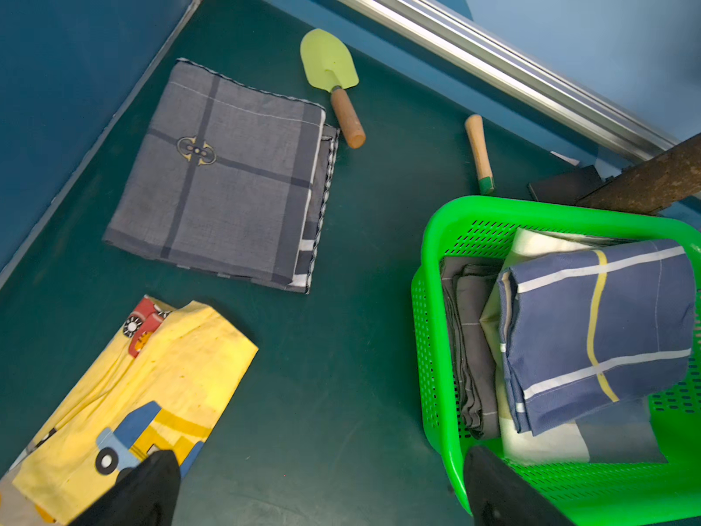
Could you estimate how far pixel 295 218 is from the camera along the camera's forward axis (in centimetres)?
31.9

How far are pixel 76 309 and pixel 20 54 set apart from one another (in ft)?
0.67

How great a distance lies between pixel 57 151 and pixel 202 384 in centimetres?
25.5

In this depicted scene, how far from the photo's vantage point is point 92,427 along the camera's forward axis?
22.2 cm

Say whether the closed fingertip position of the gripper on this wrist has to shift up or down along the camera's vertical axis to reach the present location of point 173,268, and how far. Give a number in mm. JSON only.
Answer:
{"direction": "up", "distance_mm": 47}

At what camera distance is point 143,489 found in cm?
7.2

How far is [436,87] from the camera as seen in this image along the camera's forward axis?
1.462 ft

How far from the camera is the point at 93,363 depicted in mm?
243

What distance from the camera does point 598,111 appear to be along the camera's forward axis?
424mm

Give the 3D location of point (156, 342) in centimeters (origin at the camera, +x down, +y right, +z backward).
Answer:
(6.7, -17.6, -24.9)

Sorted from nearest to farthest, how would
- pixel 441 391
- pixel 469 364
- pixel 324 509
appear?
pixel 441 391, pixel 324 509, pixel 469 364

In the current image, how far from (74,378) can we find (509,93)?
58.3 cm

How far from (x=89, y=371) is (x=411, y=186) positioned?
390mm

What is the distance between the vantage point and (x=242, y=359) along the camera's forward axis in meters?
0.27

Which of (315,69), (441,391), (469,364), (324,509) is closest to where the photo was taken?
(441,391)

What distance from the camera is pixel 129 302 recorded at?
266 mm

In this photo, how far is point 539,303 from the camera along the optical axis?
29.1 centimetres

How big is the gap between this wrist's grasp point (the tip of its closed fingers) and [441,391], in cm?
15.7

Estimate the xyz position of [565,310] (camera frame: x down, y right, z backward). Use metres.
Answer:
(0.043, 0.204, -0.301)

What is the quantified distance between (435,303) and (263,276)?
0.17 metres

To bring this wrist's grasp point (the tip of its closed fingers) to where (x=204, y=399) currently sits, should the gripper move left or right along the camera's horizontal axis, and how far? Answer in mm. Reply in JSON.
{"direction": "left", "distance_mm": 123}

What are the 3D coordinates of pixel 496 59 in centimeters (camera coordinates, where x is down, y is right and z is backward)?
(-24.3, 18.4, -40.0)

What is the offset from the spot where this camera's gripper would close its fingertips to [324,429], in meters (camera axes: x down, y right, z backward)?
(0.103, -0.019, -0.194)

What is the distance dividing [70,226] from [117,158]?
79mm

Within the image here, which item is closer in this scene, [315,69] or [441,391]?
[441,391]

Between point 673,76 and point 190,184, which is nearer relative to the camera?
point 190,184

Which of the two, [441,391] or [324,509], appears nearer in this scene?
[441,391]
